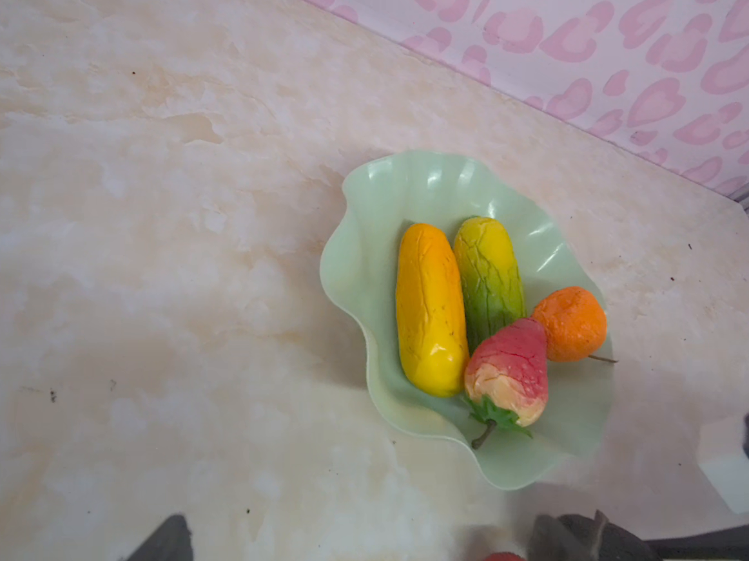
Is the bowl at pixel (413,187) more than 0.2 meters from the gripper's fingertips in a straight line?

yes

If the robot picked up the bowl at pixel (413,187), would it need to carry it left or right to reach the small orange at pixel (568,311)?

right

